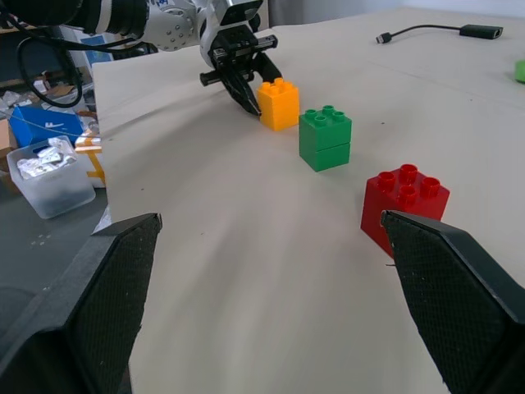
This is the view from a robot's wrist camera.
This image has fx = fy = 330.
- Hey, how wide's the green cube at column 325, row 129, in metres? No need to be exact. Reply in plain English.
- To grasp the green cube at column 325, row 129, the gripper must open about 0.04 metres.
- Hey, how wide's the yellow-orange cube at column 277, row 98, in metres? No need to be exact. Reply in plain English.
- To grasp the yellow-orange cube at column 277, row 98, the gripper must open about 0.04 metres.
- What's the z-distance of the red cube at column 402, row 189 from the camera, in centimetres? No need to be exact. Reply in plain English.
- Seen from the camera, the red cube at column 402, row 189 lies at a depth of 17 centimetres.
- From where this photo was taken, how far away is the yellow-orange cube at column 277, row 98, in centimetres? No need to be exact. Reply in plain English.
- The yellow-orange cube at column 277, row 98 lies at roughly 31 centimetres from the camera.
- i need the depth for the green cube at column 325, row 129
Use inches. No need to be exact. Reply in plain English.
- In this image, the depth of the green cube at column 325, row 129 is roughly 10 inches.
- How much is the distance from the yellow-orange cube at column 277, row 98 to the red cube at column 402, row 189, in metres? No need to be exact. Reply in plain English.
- The vector from the yellow-orange cube at column 277, row 98 to the red cube at column 402, row 189 has a length of 0.17 metres.
